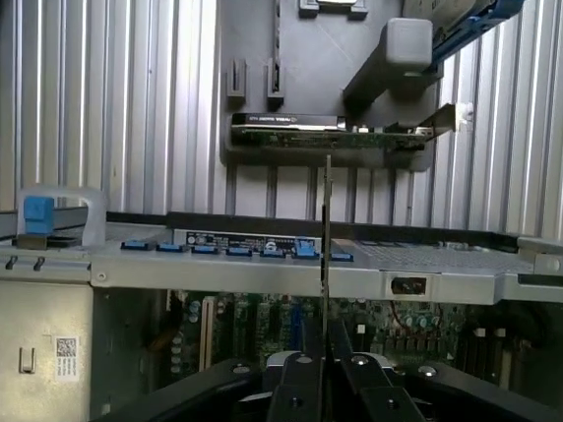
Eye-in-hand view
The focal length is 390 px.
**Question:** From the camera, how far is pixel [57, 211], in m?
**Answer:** The camera is 0.291 metres from pixel [57, 211].

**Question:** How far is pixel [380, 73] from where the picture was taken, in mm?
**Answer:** Maybe 267 millimetres.

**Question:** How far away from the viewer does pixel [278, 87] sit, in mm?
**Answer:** Close to 353 millimetres.

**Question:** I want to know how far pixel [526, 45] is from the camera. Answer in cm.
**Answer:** It's roughly 38.6 centimetres from the lens.

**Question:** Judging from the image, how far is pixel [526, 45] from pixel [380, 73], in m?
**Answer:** Straight line: 0.227 metres.

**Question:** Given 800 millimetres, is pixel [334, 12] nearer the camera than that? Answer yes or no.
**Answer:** yes

